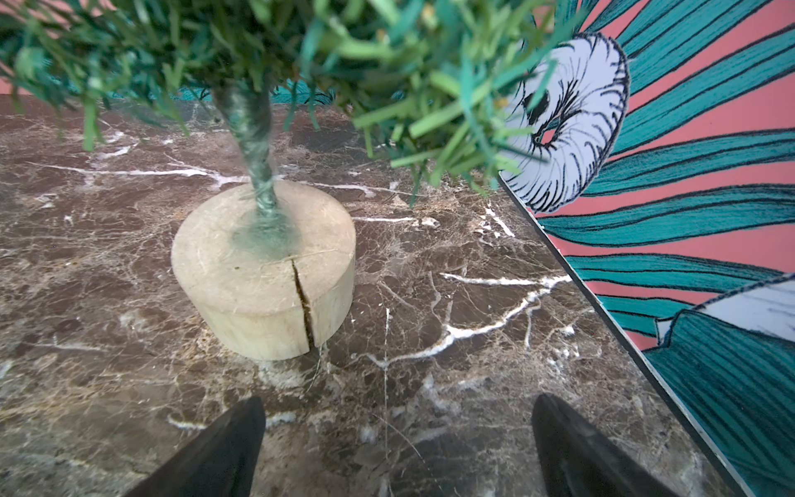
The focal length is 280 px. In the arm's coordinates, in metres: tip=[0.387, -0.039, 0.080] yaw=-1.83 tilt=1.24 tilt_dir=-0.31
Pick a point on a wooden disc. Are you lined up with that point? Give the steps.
Wooden disc: pixel (246, 294)
Spot straight below the gripper: (375, 456)
Gap right in the picture ≈ -0.070 m
Gap up in the picture ≈ 0.050 m
Picture right, in the arm's axes = (cos(yaw), sin(yaw)) = (cos(-1.83), sin(-1.83)) = (-0.256, -0.967)
Picture up, in the arm's axes = (-sin(yaw), cos(yaw)) = (0.967, -0.256)
Move = gap right * picture right + gap up * picture up = -0.070 * (-0.256, -0.967) + 0.050 * (0.967, -0.256) = (0.066, 0.055) m
Target = tip + move = (0.387, -0.039) + (0.066, 0.055) = (0.453, 0.016) m
Length of the move = sqrt(0.066^2 + 0.055^2) = 0.086 m
Lined up (within 0.02 m)? 0.086 >= 0.02, so no
